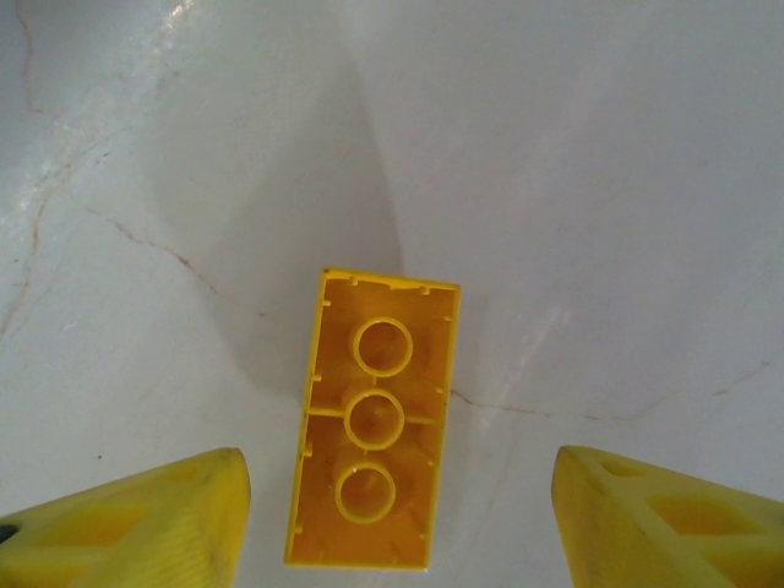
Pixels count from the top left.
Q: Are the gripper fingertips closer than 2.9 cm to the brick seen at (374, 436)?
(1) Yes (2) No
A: 1
